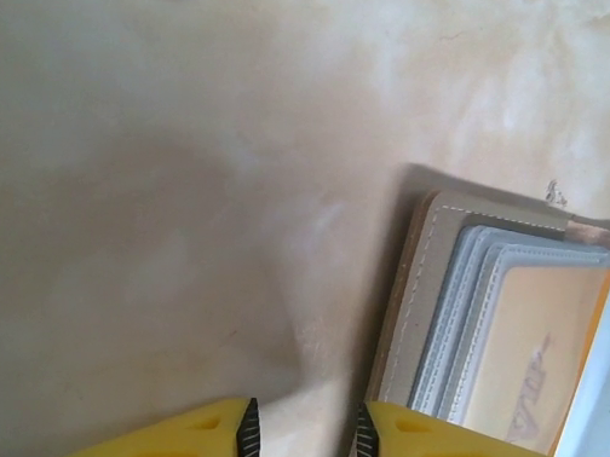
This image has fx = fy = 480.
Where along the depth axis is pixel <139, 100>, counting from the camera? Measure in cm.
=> 7.0
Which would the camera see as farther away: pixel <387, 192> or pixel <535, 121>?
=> pixel <535, 121>
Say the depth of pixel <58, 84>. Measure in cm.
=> 6.4
